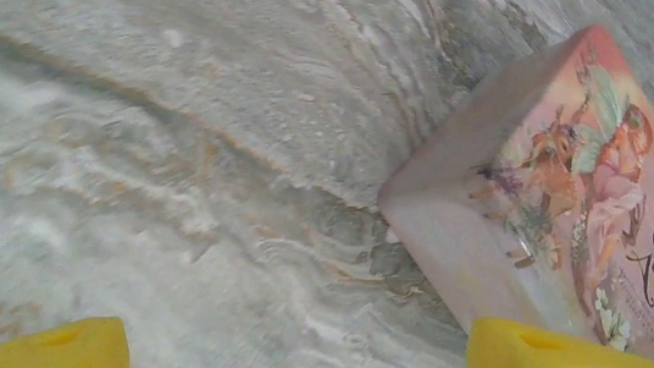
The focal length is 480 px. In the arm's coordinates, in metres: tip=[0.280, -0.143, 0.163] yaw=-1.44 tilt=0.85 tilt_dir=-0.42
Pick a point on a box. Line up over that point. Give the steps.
Box: pixel (527, 199)
Where the gripper would land: (131, 310)
Offset right in the picture ≈ 0.170 m
Offset up in the picture ≈ 0.052 m
Picture right, in the arm's axes = (cos(yaw), sin(yaw)) = (cos(-1.44), sin(-1.44)) = (0.130, -0.991)
Picture up, in the arm's axes = (-sin(yaw), cos(yaw)) = (0.991, 0.130)
Move = offset right × picture right + offset up × picture up = 0.170 × (0.130, -0.991) + 0.052 × (0.991, 0.130) = (0.074, -0.162) m
New position = tip + move = (0.280, -0.143) + (0.074, -0.162) = (0.354, -0.305) m
Distance to move = √(0.074² + (-0.162)²) = 0.178 m
Lined up before moving (within 0.02 m)? 0.178 ≥ 0.02, so no
